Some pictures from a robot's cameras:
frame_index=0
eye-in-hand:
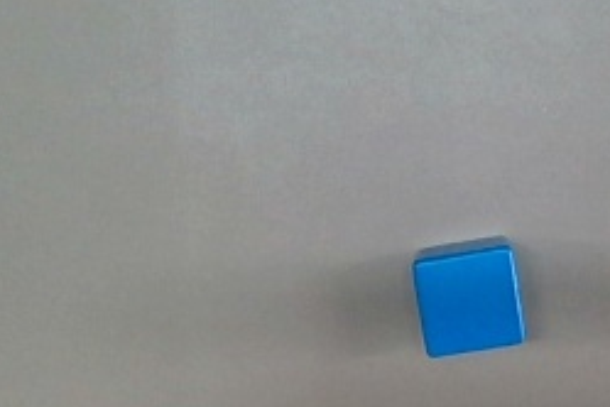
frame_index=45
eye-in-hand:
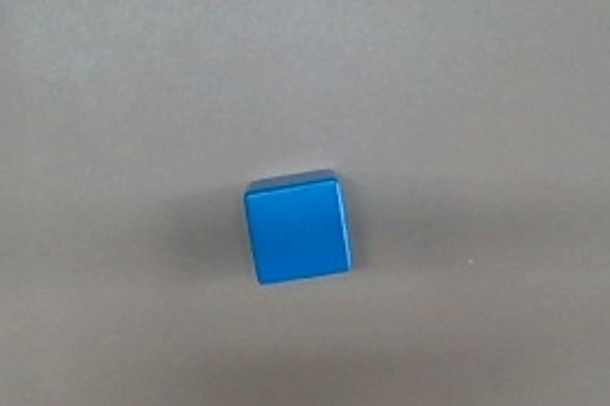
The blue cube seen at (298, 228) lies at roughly 46 cm from the camera.
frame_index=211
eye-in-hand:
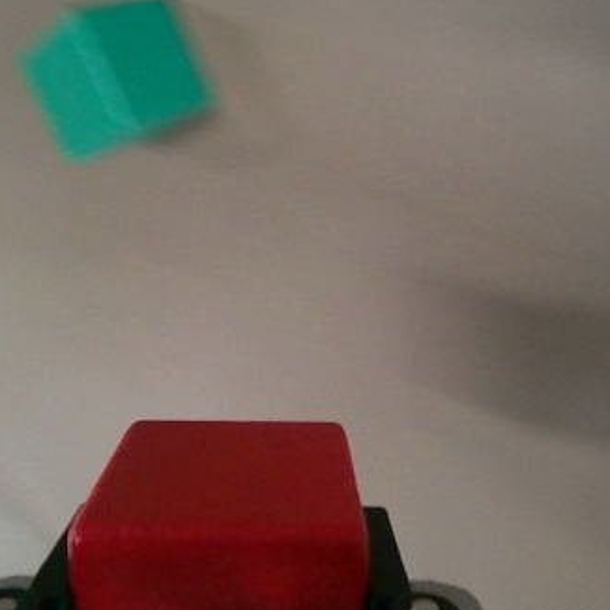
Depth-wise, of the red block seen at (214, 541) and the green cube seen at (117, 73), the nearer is the red block.
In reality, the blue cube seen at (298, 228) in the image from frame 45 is 5 cm wide.
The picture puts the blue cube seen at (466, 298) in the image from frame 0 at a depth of 46 cm.
